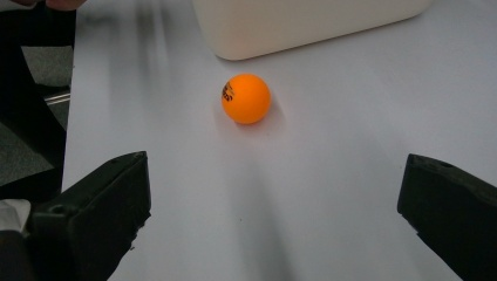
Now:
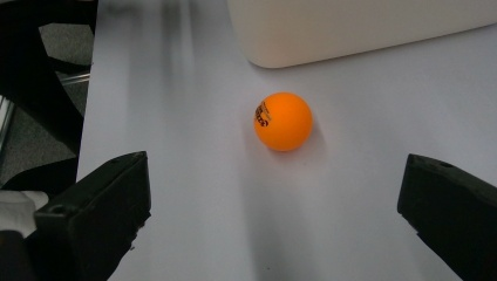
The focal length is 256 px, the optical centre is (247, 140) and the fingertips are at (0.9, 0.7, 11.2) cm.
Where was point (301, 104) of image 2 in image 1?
[261, 82]
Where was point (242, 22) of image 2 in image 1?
[206, 19]
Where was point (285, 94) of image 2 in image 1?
[246, 75]
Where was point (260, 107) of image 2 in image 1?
[226, 86]
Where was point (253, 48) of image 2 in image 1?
[217, 41]
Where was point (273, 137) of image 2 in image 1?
[238, 110]
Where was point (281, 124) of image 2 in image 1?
[244, 97]
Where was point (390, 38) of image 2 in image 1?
[331, 29]
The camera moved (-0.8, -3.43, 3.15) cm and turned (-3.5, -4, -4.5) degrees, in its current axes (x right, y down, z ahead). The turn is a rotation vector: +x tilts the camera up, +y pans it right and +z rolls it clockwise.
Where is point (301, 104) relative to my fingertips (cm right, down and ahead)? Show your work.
Match in image 1: (261, 82)
Lens distortion: small
Without the rotation = (261, 82) rotated by (3.5, 4, 4.5) degrees = (285, 67)
Disparity in y = 67 − 104 = -37 px
Pixels from centre = 67 − 140 = -73 px
Depth = (focal length × move down − pixels from centre × move ahead) / disparity = (256 × (-3.43) − (-73) × 3.15) / (-37) = (-878.08 − (-229.95)) / (-37) = -648.13 / (-37) = 17.5 cm
Right of the camera = (x − centre x) × depth / focal length = (301 − 247) × 17.5 / 256 = 3.7 cm
Down from the camera = (y − centre y) × depth / focal length = (104 − 140) × 17.5 / 256 = -2.5 cm
Offset = (right, down, depth) − fingertips = (3.7, -2.5, 17.5) − (0.9, 0.7, 11.2) = (2.8, -3.2, 6.3) cm
Between the fingers? no
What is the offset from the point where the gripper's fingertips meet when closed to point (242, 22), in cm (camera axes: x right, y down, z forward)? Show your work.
Match in image 1: (206, 19)
Lens distortion: small
Without the rotation = (206, 19) rotated by (3.5, 4, 4.5) degrees = (234, -2)
Disparity in y = -2 − 22 = -24 px
Pixels from centre = -2 − 140 = -142 px
Depth = (focal length × move down − pixels from centre × move ahead) / disparity = (256 × (-3.43) − (-142) × 3.15) / (-24) = (-878.08 − (-447.3)) / (-24) = -430.78 / (-24) = 17.9 cm
Right of the camera = (x − centre x) × depth / focal length = (242 − 247) × 17.9 / 256 = -0.3 cm
Down from the camera = (y − centre y) × depth / focal length = (22 − 140) × 17.9 / 256 = -8.3 cm
Offset = (right, down, depth) − fingertips = (-0.3, -8.3, 17.9) − (0.9, 0.7, 11.2) = (-1.2, -9.0, 6.7) cm
Between the fingers? no
